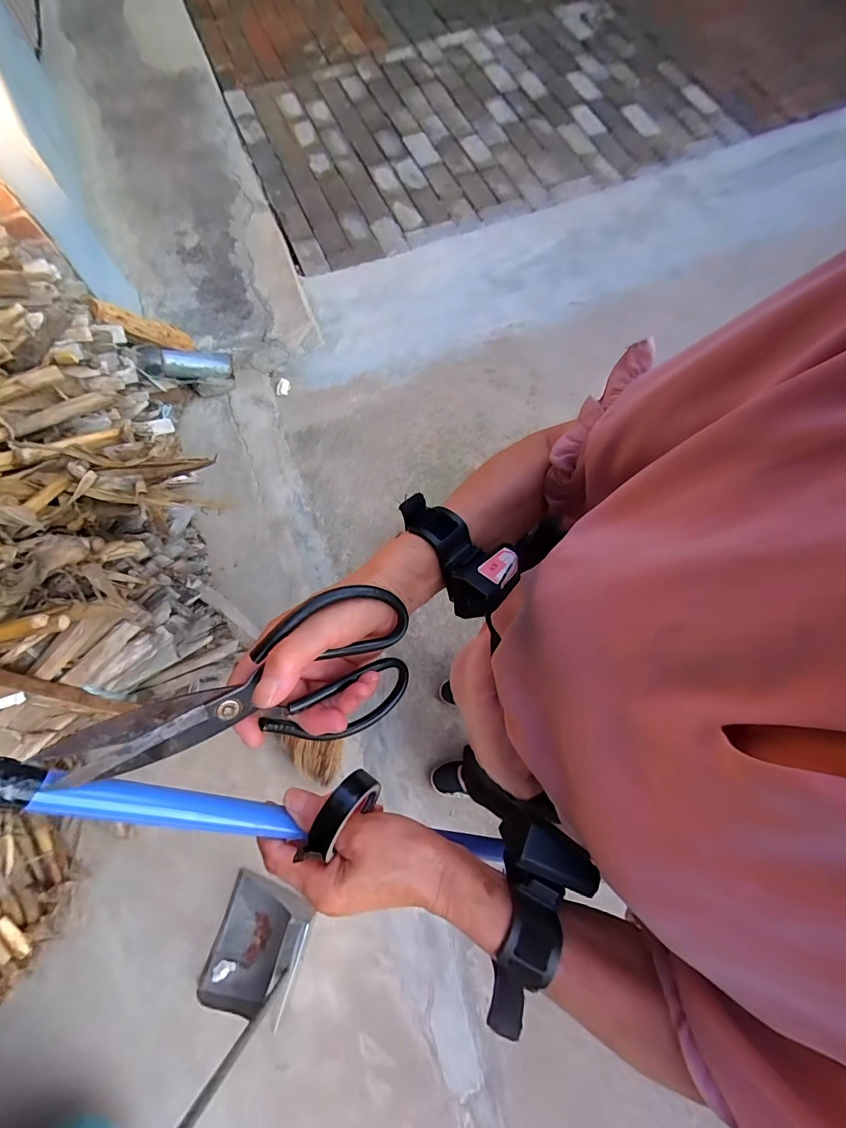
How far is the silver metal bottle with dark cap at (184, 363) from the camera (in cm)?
145.7
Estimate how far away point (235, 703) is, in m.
0.251
